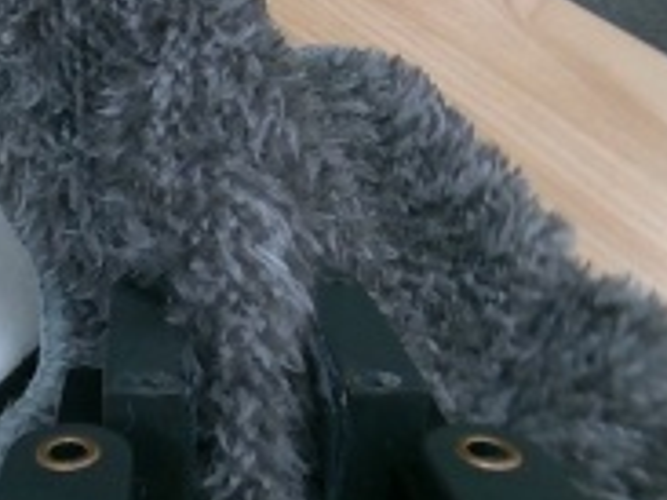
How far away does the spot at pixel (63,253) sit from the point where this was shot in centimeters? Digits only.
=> 9.1
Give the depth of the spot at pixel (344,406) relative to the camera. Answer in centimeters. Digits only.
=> 7.6
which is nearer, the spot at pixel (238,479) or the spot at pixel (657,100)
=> spot at pixel (238,479)
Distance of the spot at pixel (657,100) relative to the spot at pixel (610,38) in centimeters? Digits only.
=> 3.5
